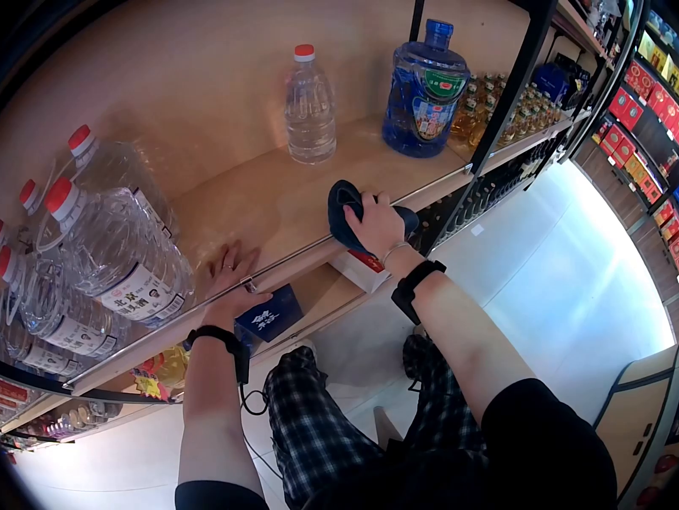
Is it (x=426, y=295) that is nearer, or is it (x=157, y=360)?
(x=426, y=295)

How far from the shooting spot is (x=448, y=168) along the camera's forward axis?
0.587m

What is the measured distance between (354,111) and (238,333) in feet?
2.597

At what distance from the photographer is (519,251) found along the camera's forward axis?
1.445 meters

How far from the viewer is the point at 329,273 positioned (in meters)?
1.049

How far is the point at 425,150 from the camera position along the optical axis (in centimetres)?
62.6

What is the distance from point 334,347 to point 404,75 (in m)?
0.999

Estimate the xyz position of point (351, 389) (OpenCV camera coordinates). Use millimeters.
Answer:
(47, 570, 1004)

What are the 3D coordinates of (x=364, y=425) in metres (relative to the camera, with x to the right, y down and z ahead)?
(0.095, 0.689, 0.890)

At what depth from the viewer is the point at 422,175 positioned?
57.4 centimetres

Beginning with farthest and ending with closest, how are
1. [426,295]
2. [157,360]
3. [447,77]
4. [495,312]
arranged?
[495,312], [157,360], [447,77], [426,295]

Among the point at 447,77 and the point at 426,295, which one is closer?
the point at 426,295

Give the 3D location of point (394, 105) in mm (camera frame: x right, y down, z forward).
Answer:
(130, -355, 537)

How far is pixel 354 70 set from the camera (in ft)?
1.774

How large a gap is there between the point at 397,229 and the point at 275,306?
44.8cm

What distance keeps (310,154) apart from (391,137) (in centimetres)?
21.1

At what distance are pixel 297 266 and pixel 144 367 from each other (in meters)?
0.632

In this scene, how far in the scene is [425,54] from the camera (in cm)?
41.5

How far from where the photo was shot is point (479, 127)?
1.938 feet

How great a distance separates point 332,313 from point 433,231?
0.510 metres

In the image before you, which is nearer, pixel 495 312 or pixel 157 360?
pixel 157 360

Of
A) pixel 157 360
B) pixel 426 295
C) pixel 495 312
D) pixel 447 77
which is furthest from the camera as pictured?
pixel 495 312

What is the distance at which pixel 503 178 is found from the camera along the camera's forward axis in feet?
4.110
